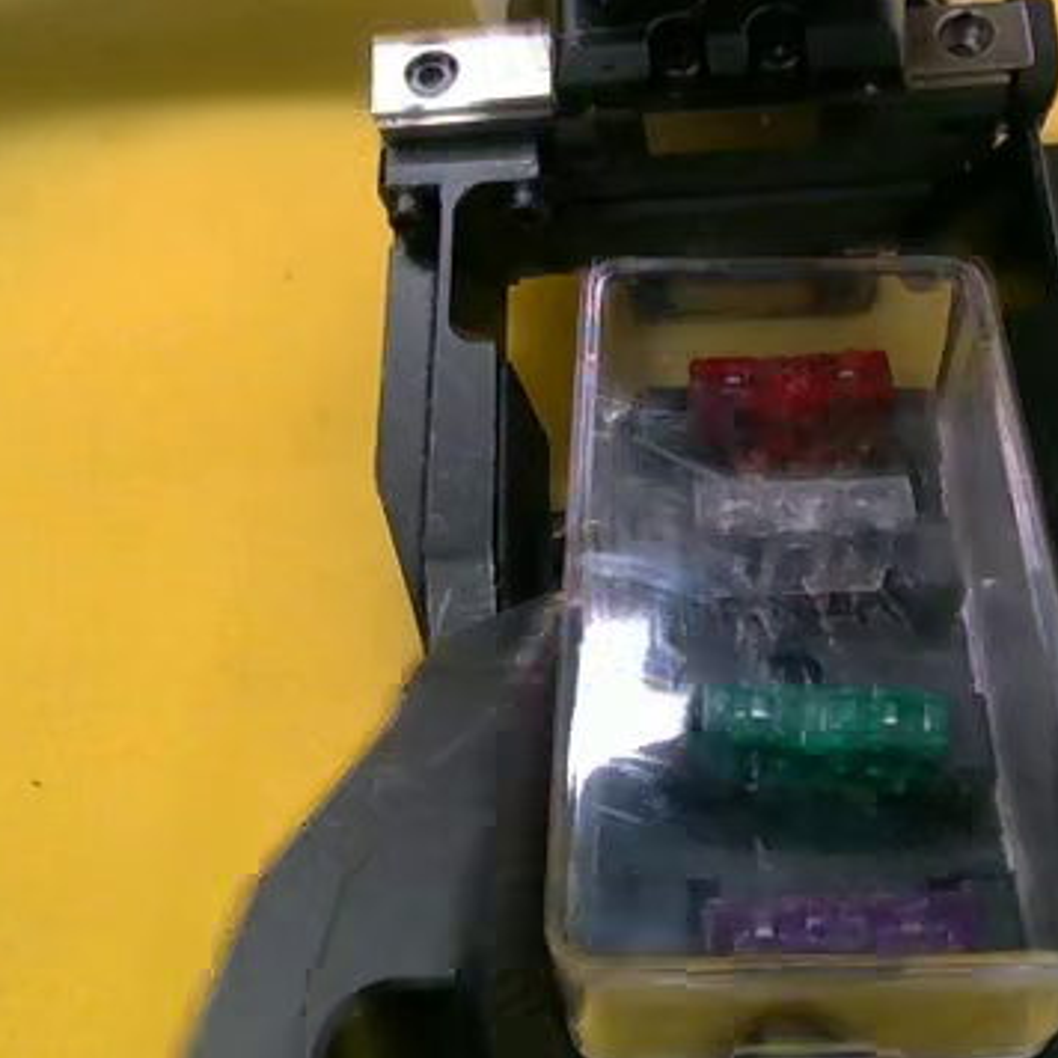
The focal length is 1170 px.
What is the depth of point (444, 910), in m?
0.06
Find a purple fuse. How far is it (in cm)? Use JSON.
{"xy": [860, 925], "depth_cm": 7.6}
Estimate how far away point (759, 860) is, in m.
0.08
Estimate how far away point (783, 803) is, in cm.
8.3
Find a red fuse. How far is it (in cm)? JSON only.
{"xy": [809, 408], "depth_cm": 10.3}
